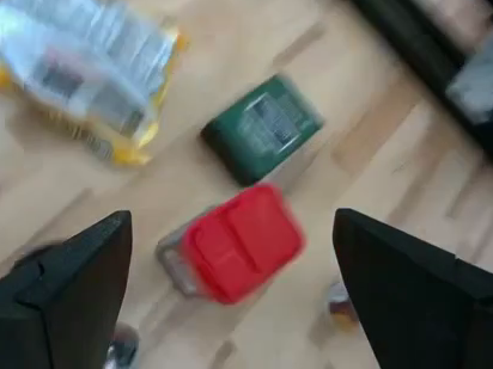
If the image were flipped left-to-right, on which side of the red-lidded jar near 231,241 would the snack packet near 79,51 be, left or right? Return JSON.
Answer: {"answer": "right"}
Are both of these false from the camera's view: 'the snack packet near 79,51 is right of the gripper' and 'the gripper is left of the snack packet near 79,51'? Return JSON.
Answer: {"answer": "yes"}
